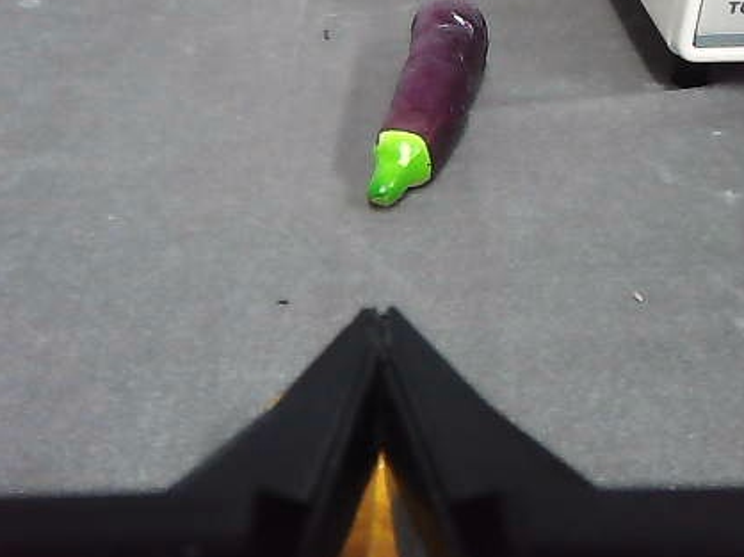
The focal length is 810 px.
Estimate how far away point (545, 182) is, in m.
0.368
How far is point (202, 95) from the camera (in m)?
0.453
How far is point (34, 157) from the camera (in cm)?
40.2
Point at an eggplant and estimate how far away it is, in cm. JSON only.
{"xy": [445, 63], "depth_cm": 40.2}
